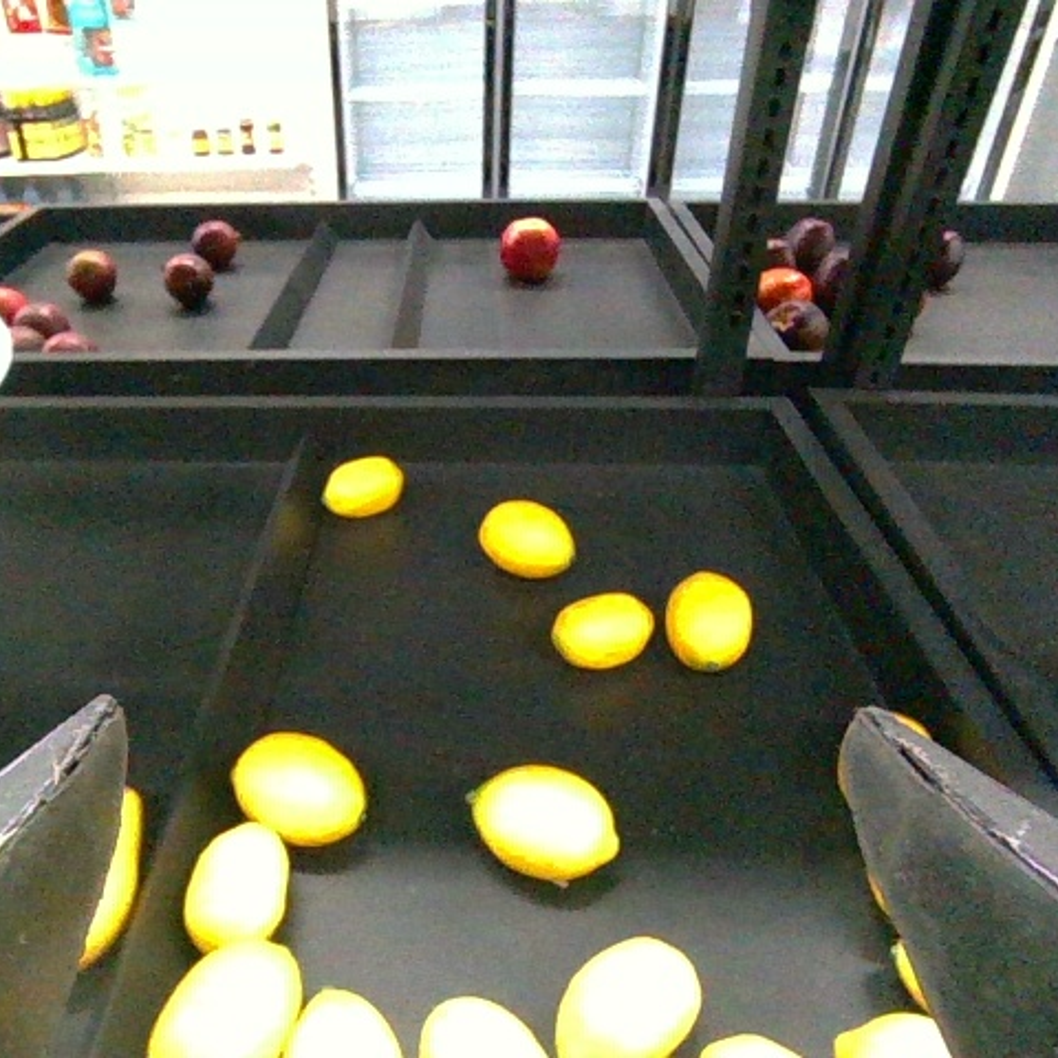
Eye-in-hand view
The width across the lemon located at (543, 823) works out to 80 mm.
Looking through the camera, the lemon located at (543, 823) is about 540 mm away.
